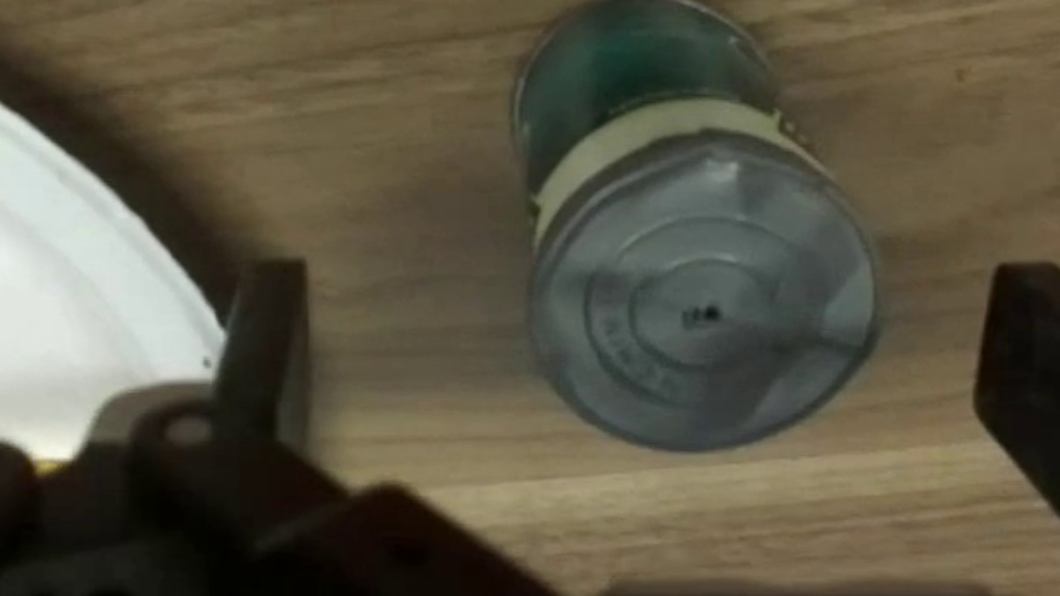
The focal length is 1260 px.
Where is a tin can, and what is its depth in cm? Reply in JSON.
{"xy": [707, 267], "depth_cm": 15.8}
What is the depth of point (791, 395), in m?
0.17
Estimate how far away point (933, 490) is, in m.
0.25
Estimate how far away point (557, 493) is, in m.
0.26
